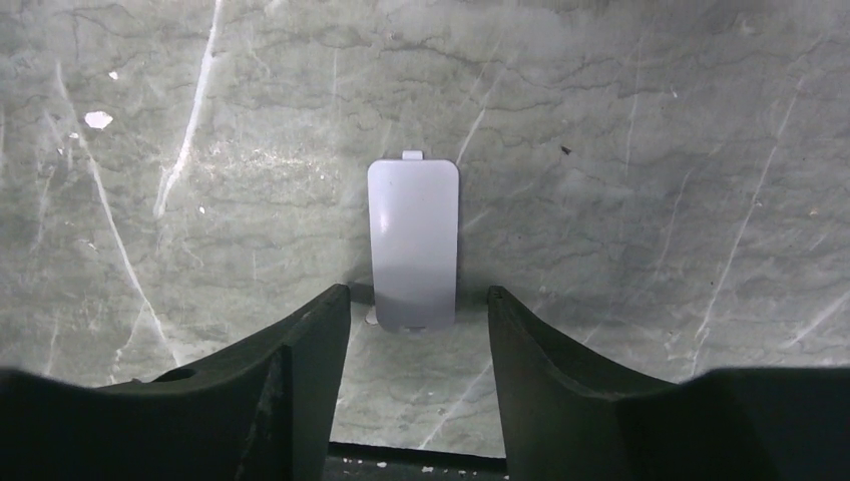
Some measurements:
The real-world width of the white tabbed cover plate at (414, 185) is close to 3 centimetres.
The scene depth at the white tabbed cover plate at (414, 185) is 13 centimetres.
